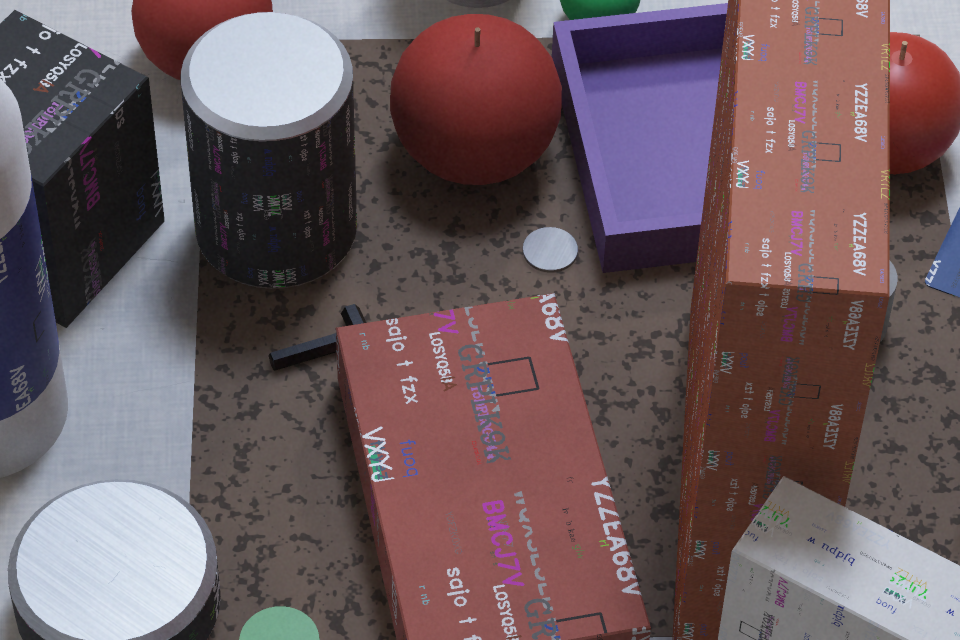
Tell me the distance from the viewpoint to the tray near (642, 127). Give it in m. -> The z-distance from the camera to the tray near (642, 127) is 1.36 m.
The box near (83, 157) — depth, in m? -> From the viewpoint of this photo, the box near (83, 157) is 1.23 m away.
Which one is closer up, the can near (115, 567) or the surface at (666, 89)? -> Of the can near (115, 567) and the surface at (666, 89), the one in front from the camera's view is the can near (115, 567).
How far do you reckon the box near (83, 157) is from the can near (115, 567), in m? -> The estimated distance from the can near (115, 567) to the box near (83, 157) is 0.18 m.
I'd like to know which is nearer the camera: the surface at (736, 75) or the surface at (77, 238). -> Looking at the surface at (736, 75) and the surface at (77, 238), what sits nearer the lens is the surface at (736, 75).
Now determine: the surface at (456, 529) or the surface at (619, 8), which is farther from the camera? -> Between the surface at (456, 529) and the surface at (619, 8), the object deeper in the scene is the surface at (619, 8).
